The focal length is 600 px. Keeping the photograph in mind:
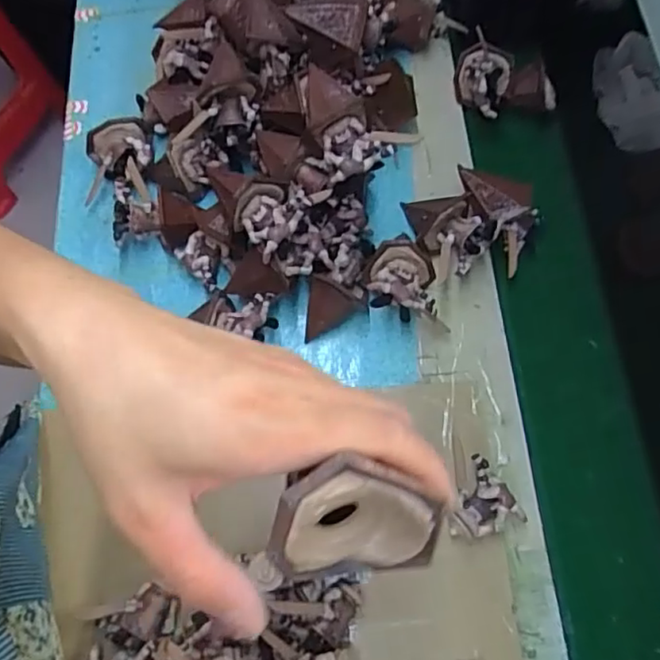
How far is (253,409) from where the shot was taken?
194mm

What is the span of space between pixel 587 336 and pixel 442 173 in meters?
0.217

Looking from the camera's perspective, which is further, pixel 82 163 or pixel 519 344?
pixel 82 163

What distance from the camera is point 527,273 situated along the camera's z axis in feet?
1.962

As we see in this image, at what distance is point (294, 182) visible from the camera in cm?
54.8

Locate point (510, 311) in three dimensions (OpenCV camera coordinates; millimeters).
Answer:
(172, -18, 575)

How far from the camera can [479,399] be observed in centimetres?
55.1

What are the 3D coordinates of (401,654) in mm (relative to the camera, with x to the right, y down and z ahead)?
(57, 260, 483)

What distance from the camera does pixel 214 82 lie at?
55.4 cm

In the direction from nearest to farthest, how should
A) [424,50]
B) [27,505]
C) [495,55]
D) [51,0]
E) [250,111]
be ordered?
[27,505] → [250,111] → [495,55] → [424,50] → [51,0]

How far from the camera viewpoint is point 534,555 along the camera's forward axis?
50.6 cm

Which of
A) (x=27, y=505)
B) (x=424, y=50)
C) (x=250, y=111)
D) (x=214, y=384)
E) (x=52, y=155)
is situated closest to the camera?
(x=214, y=384)

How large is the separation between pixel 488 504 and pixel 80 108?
0.604 m

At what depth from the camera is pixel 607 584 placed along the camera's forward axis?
1.661ft

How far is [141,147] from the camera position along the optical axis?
0.606 metres

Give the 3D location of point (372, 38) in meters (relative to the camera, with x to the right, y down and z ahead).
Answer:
(0.041, -0.280, 0.574)

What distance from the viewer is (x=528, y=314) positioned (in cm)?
57.9

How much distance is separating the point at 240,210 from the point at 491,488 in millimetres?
314

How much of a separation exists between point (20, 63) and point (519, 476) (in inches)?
57.34

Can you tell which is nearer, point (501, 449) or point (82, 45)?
point (501, 449)

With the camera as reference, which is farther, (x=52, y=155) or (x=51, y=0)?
(x=52, y=155)

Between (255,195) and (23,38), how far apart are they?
1.147 meters

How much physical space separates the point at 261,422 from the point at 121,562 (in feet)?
1.340
